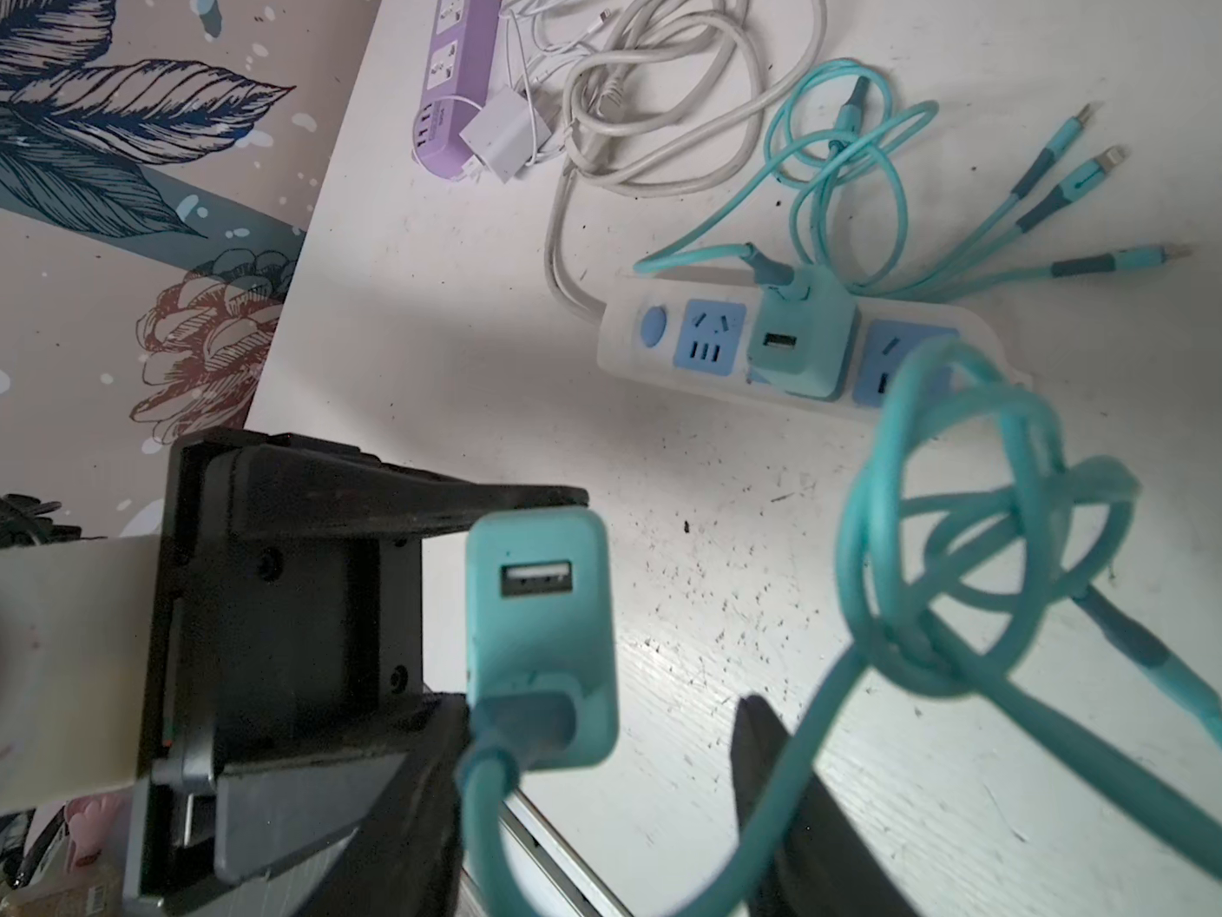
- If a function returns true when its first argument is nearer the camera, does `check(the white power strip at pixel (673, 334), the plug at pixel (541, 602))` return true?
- no
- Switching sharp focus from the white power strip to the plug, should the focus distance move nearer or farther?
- nearer
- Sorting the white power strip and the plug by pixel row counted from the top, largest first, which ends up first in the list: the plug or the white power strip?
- the plug
